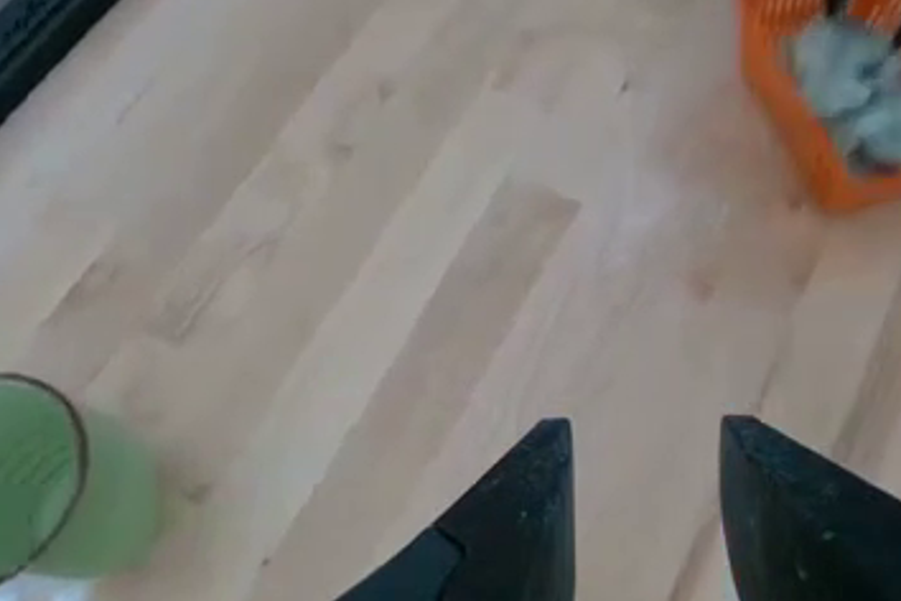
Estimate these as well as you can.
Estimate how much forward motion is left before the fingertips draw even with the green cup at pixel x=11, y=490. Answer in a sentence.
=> To be level with the green cup at pixel x=11, y=490, the gripper must still advance 23.9 cm.
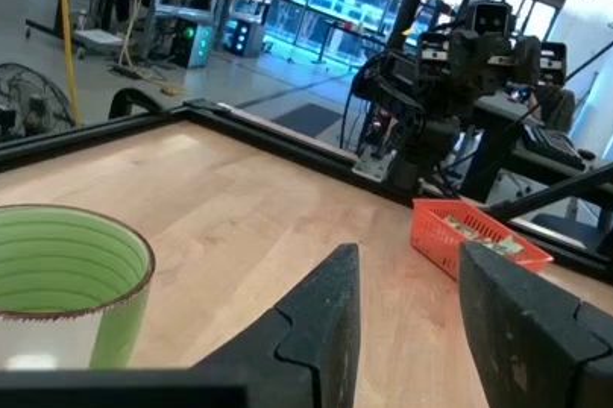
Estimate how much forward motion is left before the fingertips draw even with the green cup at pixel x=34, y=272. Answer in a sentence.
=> To be level with the green cup at pixel x=34, y=272, the gripper must still advance 11.2 cm.
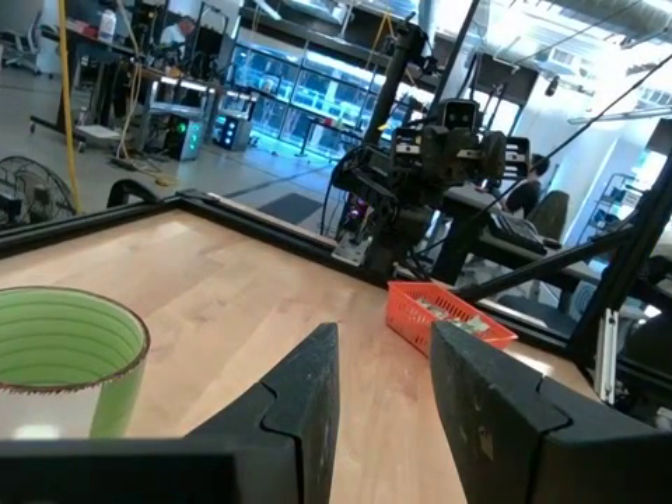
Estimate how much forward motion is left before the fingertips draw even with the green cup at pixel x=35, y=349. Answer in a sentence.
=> To be level with the green cup at pixel x=35, y=349, the gripper must still advance 11.2 cm.
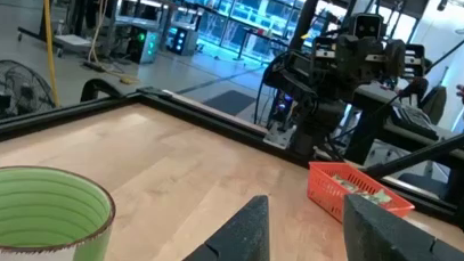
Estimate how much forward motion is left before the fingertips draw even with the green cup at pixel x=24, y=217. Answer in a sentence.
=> To be level with the green cup at pixel x=24, y=217, the gripper must still advance 11.2 cm.
